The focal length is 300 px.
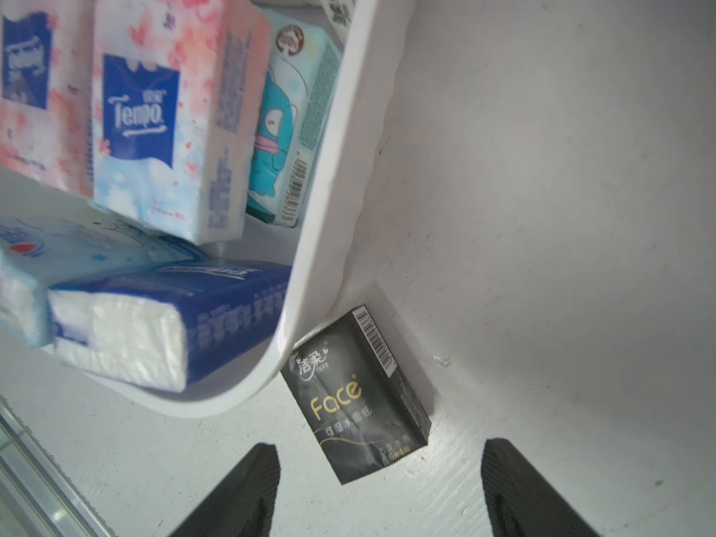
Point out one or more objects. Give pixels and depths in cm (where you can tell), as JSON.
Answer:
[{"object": "storage box", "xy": [327, 232]}, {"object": "black packet", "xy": [357, 394], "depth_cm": 12.6}]

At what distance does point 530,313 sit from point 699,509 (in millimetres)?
93

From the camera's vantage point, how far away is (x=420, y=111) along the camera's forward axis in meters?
0.130

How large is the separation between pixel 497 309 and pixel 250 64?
0.128m

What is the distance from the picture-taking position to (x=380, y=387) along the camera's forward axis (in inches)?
4.87

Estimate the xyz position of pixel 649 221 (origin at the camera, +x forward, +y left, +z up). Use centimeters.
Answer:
(11.4, -10.8, 1.6)

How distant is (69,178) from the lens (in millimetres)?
111

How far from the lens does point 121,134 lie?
0.102 m

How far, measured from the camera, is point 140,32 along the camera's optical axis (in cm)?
9.6

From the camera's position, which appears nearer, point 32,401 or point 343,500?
point 343,500

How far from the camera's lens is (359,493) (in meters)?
0.151

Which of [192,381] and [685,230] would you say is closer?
[192,381]

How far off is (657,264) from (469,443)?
100 mm

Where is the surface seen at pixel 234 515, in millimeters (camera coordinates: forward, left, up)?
(66, 28, -52)

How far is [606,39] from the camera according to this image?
0.371 feet

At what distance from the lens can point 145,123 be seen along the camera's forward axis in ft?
0.324

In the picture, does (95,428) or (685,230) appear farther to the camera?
(95,428)

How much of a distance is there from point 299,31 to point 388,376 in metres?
0.128
